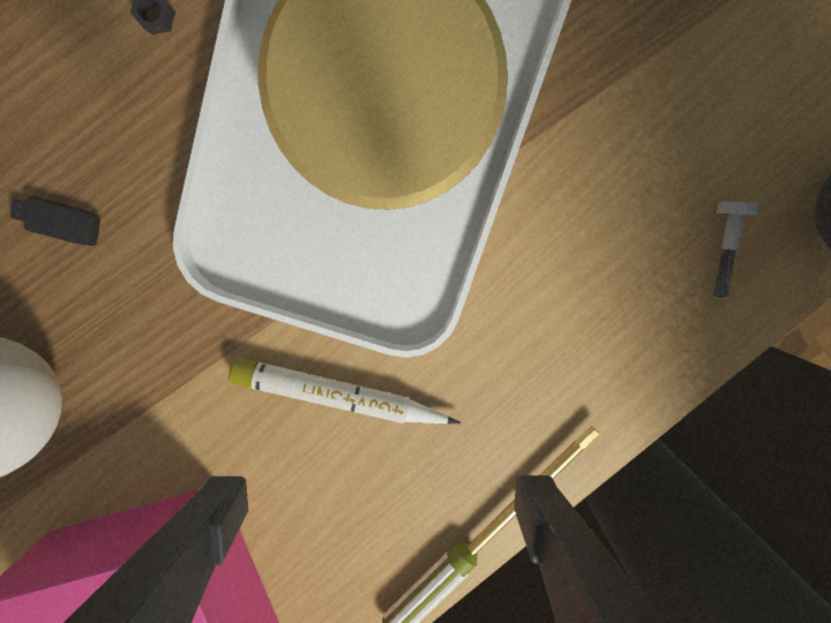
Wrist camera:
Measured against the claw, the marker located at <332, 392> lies left.
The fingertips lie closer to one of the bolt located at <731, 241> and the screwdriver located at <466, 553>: the screwdriver.
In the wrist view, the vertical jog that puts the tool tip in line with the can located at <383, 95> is 0.10 m up.
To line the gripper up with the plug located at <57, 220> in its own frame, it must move 0.06 m up.
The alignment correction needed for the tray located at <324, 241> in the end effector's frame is 0.03 m to the left and 0.05 m up.
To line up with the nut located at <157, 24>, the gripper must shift left.
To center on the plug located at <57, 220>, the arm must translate left.
